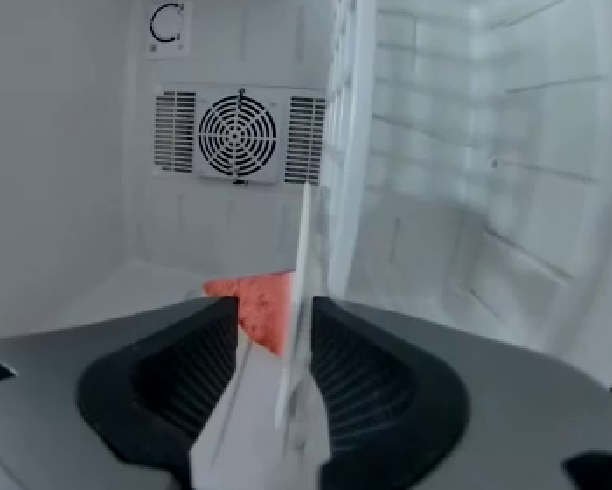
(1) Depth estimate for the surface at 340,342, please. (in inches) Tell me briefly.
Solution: I'd estimate 3.6 inches.
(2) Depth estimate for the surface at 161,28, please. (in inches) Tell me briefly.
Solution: I'd estimate 7.6 inches.
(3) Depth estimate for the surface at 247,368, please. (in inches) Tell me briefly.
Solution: I'd estimate 8.4 inches.
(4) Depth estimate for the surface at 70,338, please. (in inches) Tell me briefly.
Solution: I'd estimate 2.2 inches.
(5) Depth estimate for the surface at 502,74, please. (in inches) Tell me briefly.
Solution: I'd estimate 7.3 inches.
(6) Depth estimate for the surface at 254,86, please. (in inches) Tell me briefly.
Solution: I'd estimate 8.8 inches.
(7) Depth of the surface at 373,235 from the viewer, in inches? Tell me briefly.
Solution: I'd estimate 11.4 inches.
